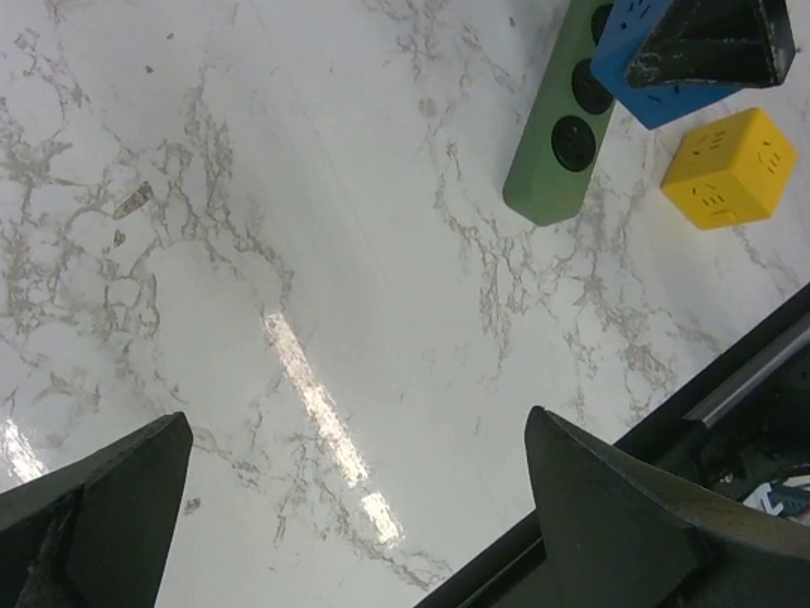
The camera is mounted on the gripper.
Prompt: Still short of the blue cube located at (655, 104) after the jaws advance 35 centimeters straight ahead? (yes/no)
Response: no

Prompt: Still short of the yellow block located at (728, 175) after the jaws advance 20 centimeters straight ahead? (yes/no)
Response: yes

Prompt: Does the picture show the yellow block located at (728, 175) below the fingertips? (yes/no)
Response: no

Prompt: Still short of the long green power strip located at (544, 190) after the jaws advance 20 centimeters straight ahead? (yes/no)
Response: yes

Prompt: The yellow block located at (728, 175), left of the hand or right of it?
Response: right

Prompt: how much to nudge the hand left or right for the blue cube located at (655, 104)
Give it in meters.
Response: right 0.16

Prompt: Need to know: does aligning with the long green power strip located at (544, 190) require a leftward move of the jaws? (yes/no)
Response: no

